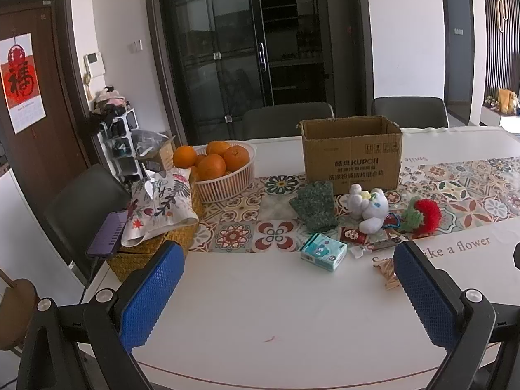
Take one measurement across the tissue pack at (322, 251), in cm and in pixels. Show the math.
True span ≈ 5.8 cm
Edge pixels: (316, 266), (330, 237)
Apparent span = √((330 - 316)² + (266 - 237)²) = 32 px
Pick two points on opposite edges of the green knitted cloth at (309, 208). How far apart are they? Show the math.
True span ≈ 8.9 cm
Edge pixels: (295, 211), (335, 204)
Apparent span = √((335 - 295)² + (211 - 204)²) = 41 px
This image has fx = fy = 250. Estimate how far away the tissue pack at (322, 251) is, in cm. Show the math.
Depth = focal length · true span / apparent span = 250 · 5.8 / 32 = 45.3 cm
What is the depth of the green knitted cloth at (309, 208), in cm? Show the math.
Depth = focal length · true span / apparent span = 250 · 8.9 / 41 = 54.3 cm
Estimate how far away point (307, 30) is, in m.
1.754
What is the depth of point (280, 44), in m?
1.833
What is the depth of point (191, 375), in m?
0.258
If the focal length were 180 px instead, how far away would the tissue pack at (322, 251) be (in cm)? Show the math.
Depth = focal length · true span / apparent span = 180 · 5.8 / 32 = 32.6 cm
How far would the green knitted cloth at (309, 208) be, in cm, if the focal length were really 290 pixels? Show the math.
Depth = focal length · true span / apparent span = 290 · 8.9 / 41 = 63.0 cm
